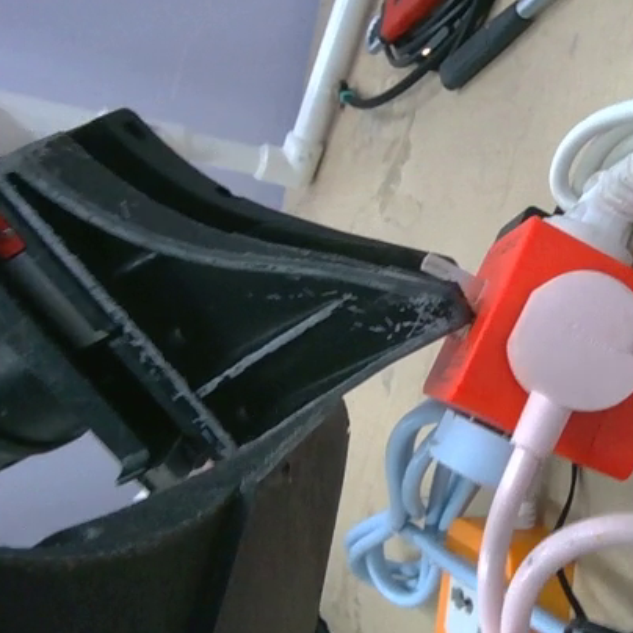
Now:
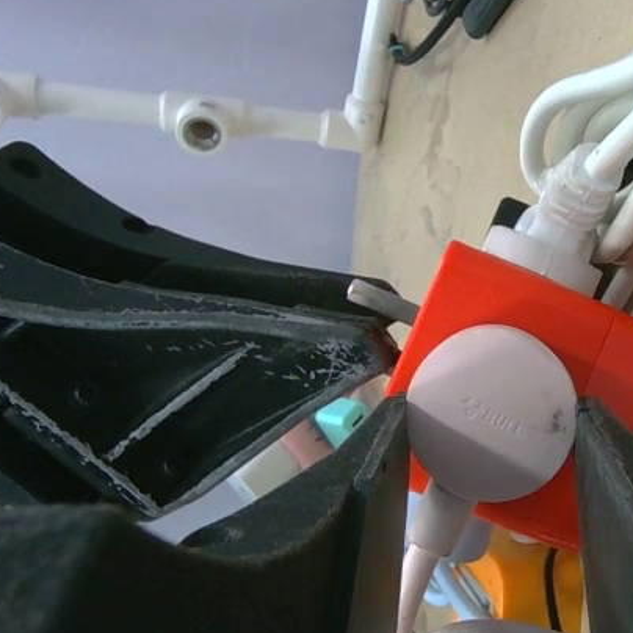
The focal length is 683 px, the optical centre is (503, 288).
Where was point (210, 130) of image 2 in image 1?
hidden
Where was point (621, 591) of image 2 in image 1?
on the gripper
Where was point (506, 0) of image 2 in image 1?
[486, 60]
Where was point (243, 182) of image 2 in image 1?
hidden
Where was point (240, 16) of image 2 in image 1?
[175, 47]
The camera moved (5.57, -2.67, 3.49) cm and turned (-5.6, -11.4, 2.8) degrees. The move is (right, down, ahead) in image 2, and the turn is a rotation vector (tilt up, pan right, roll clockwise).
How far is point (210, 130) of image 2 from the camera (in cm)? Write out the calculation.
Same point in image 1: hidden, so can't triangulate
Depth by eye ≈ 53.8 cm
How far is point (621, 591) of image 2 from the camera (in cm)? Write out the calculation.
Same point in image 1: it moves with the camera, so can't triangulate
Depth by eye ≈ 8.3 cm
